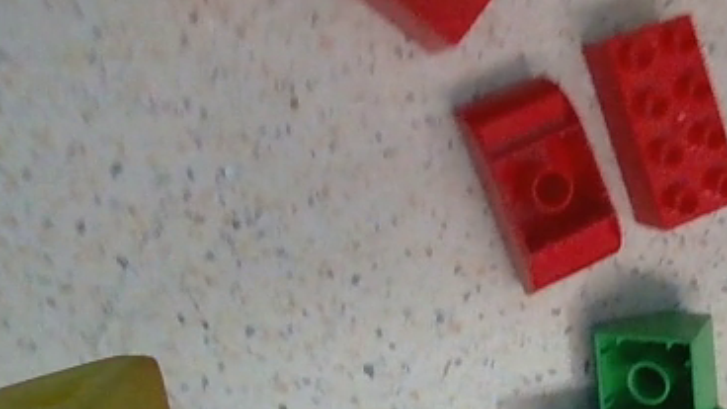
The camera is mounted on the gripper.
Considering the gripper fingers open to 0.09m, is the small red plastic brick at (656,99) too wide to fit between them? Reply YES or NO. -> NO
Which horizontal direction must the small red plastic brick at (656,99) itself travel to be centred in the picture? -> left
